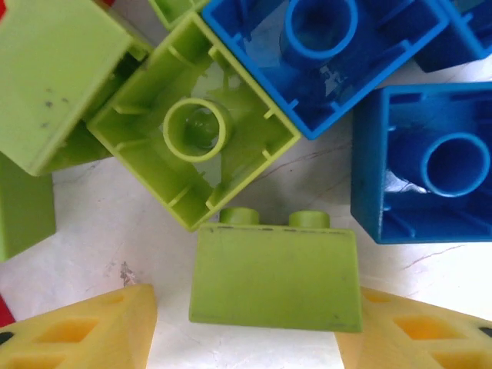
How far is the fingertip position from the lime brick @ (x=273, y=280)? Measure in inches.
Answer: Around 1.5 inches
